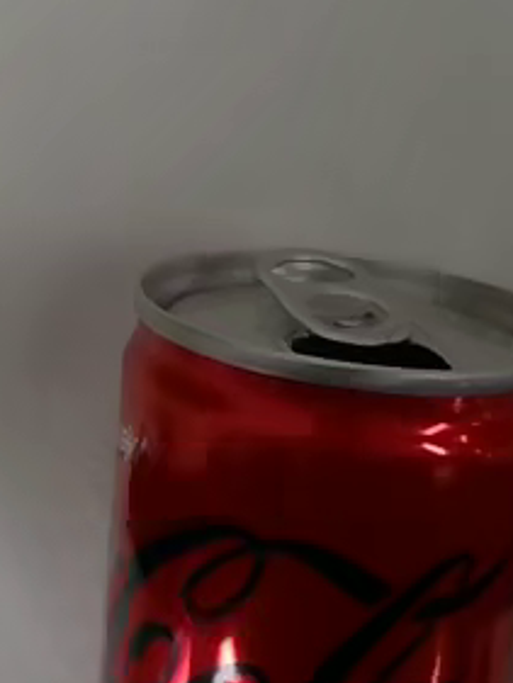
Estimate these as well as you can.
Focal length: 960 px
Q1. Is the camera more than 0.07 m away from the can at <319, 601>?
A1. yes

Q2. Need the farther of the spot at pixel <27, 589> and the spot at pixel <232, 117> from the camera. Reply in plain English.
A2. Of the spot at pixel <27, 589> and the spot at pixel <232, 117>, the more distant from the viewpoint is the spot at pixel <27, 589>.

Q3. What's the depth to the spot at pixel <220, 339> in m? Reply in plain English.
A3. In camera coordinates, the spot at pixel <220, 339> has a depth of 0.095 m.

Q4. Compare the spot at pixel <227, 219> with the spot at pixel <166, 523>: which one is closer to the camera? Reply in plain English.
A4. In the comparison between the spot at pixel <227, 219> and the spot at pixel <166, 523>, the closer to the camera is the spot at pixel <166, 523>.

Q5. Need depth of the spot at pixel <283, 64> from the camera. Measure in m. Reply in plain English.
A5. The camera's distance to the spot at pixel <283, 64> comes out to 0.133 m.

Q6. how about the spot at pixel <346, 49>, is it farther than 0.07 m from the camera
A6. yes

Q7. Length of the straight line joining the spot at pixel <283, 64> and the can at <319, 601> in m? Reply in plain English.
A7. The straight-line distance between the spot at pixel <283, 64> and the can at <319, 601> is 0.074 m.

